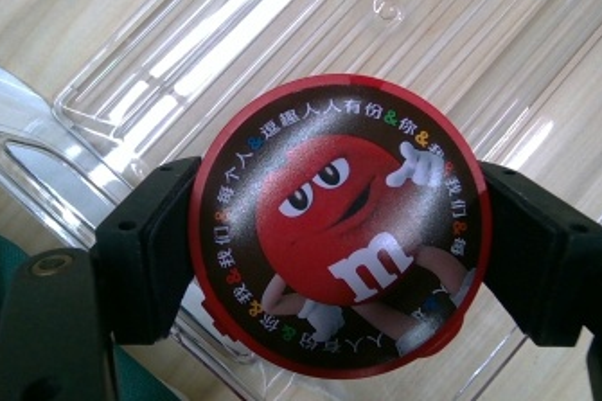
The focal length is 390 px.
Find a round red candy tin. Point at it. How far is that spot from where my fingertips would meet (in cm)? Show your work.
Where the fingertips would meet: pixel (340, 192), depth: about 11.2 cm
Round red candy tin: pixel (340, 207), depth: about 7.0 cm
Ahead = object depth - fingertip depth = 7.0 - 11.2 = -4.2 cm
Right of the fingertips: about -0.4 cm
Down from the fingertips: about 0.2 cm
Total distance = sqrt(ahead^2 + right^2 + down^2) = sqrt((-4.2)^2 + (-0.4)^2 + 0.2^2) = 4.2 cm
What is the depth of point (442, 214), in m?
0.07
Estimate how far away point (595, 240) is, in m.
0.07
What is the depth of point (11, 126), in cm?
15.4
